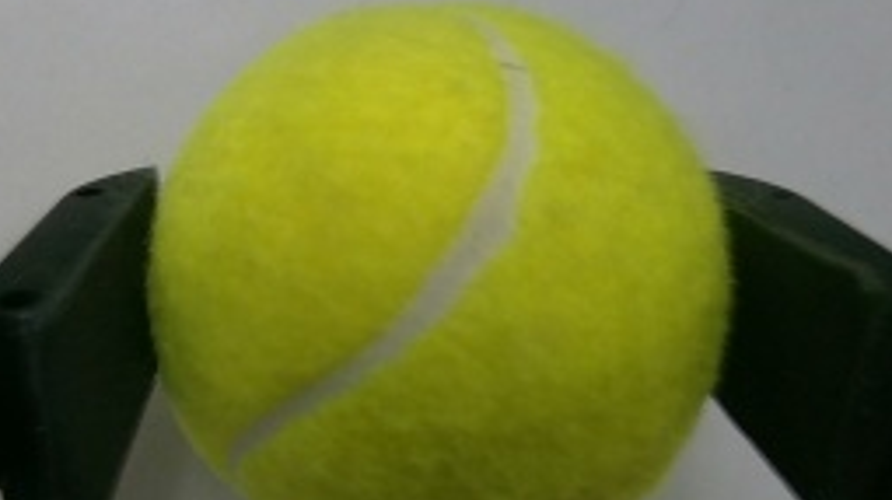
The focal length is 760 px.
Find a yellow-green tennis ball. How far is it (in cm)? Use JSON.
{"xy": [439, 281], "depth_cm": 6.8}
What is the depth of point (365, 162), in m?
0.07
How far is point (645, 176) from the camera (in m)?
0.08
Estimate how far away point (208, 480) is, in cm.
11.0
